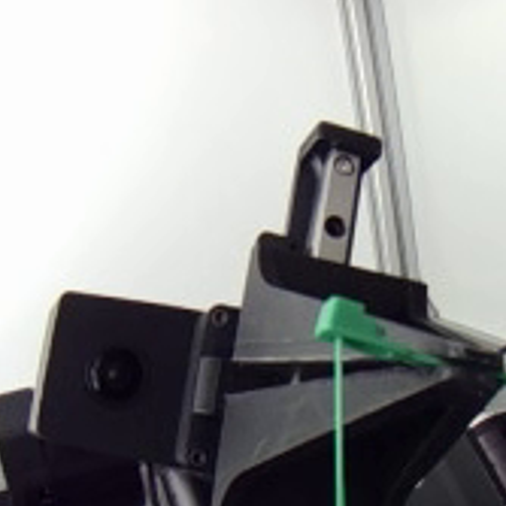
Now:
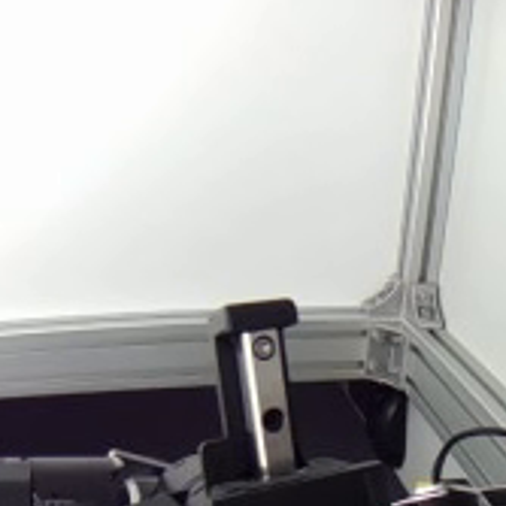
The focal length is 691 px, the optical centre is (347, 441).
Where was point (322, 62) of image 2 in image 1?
[263, 98]
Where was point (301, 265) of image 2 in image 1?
hidden
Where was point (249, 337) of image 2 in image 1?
[334, 167]
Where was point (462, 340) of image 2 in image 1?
[457, 320]
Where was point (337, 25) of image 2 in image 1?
[268, 62]
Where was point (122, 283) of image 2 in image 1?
hidden
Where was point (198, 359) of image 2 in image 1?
hidden
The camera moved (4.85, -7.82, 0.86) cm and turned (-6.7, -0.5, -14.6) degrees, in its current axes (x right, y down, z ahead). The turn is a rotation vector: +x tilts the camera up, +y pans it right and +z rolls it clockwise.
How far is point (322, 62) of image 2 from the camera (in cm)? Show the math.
In image 1: (263, 98)
Lens distortion: too large to triangulate
Estimated depth ≈ 65.3 cm
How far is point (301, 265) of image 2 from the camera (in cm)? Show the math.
In image 1: hidden, so can't triangulate
Estimated depth ≈ 76.7 cm
